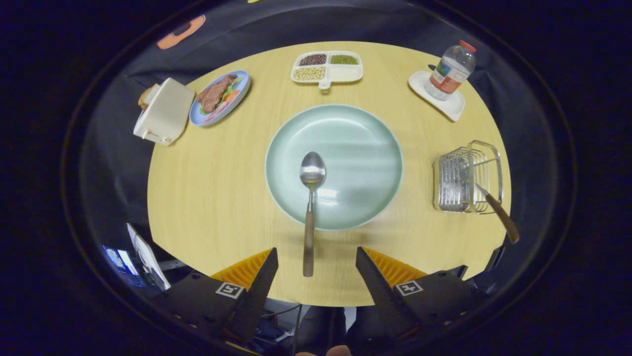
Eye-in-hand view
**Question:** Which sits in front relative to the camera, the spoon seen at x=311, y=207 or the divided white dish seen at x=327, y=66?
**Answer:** The spoon

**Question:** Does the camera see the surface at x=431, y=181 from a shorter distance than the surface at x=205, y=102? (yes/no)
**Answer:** Yes

